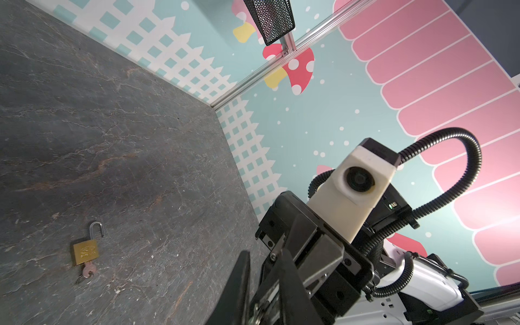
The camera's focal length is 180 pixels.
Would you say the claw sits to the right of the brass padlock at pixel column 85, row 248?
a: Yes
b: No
a: Yes
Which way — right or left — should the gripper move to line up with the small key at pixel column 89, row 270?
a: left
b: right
a: left
